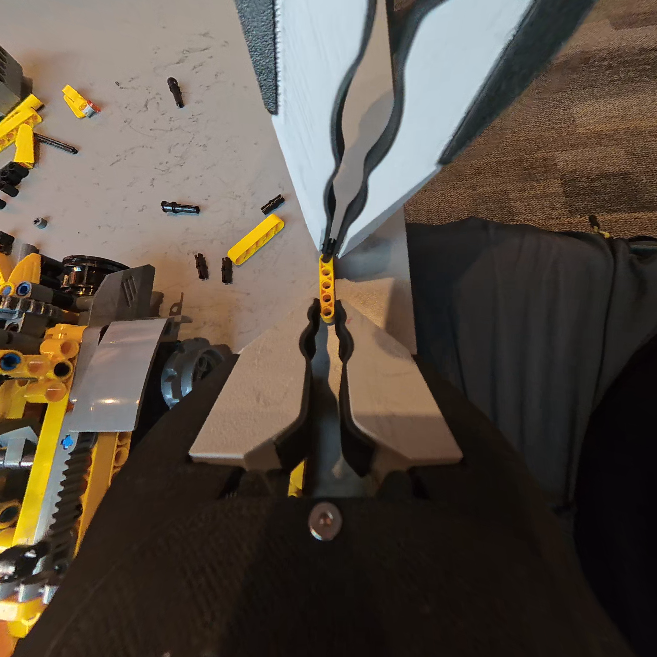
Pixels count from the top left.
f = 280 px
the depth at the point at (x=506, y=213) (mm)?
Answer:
885 millimetres
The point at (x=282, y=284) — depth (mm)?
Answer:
166 millimetres
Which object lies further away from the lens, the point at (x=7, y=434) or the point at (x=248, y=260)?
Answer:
The point at (x=248, y=260)
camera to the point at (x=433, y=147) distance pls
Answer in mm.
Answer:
94 millimetres
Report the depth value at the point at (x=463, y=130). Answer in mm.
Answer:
89 millimetres
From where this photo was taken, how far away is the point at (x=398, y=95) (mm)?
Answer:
88 millimetres
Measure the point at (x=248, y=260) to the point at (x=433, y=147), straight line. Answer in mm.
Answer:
118 millimetres
